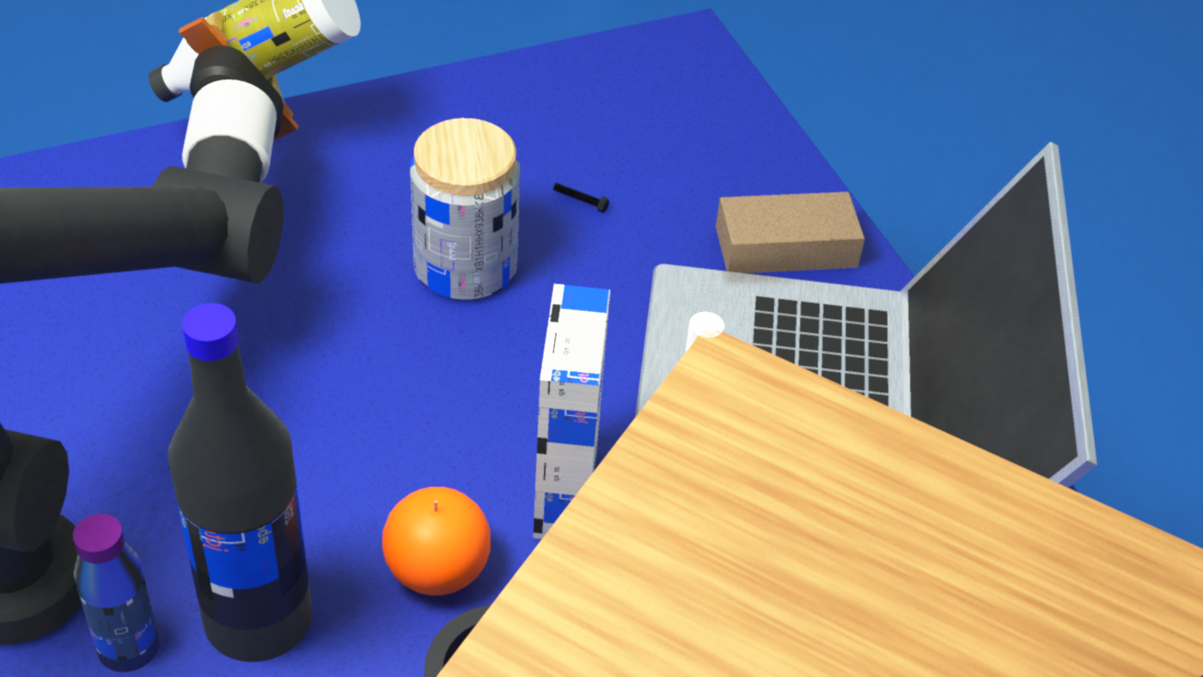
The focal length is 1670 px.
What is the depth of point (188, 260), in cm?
119.8
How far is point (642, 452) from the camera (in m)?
0.513
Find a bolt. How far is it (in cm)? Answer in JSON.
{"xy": [583, 197], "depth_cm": 148.8}
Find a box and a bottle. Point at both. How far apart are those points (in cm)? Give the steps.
Box: pixel (789, 232), depth ~ 143.0 cm
Bottle: pixel (238, 501), depth ~ 102.5 cm
Gap across the image ~ 42.8 cm
Depth gap = 143.0 - 102.5 = 40.5 cm
Straight-line distance = sqrt(gap across the image**2 + depth gap**2) = sqrt(42.8**2 + 40.5**2) = 58.9 cm
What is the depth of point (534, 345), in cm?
137.3
